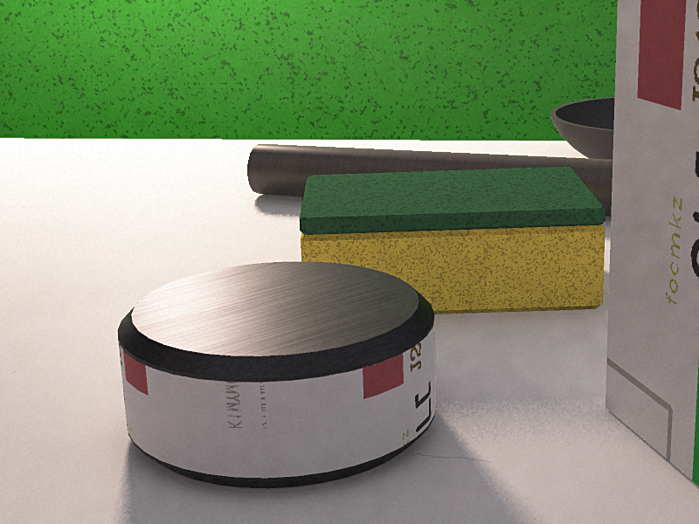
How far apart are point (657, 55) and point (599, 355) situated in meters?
0.12

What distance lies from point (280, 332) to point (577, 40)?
0.69 meters

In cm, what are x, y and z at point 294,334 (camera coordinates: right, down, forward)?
(-1.4, 1.8, 28.9)

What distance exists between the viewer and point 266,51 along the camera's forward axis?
0.98 meters

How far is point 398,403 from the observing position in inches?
11.41

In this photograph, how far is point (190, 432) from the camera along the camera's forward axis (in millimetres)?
282

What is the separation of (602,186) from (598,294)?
116 mm

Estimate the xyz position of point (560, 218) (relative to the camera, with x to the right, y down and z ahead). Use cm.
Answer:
(7.1, -1.5, 39.1)

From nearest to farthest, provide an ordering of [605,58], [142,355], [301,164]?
[142,355] → [301,164] → [605,58]

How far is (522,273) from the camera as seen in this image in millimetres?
397

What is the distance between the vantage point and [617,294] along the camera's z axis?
308mm

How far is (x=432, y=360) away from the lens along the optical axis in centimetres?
30.7

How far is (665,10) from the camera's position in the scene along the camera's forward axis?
0.881 ft

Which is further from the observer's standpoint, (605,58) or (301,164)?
(605,58)

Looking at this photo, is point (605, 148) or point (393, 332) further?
point (605, 148)

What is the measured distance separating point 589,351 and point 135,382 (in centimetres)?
14.8

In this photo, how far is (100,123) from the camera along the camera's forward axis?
1.03m
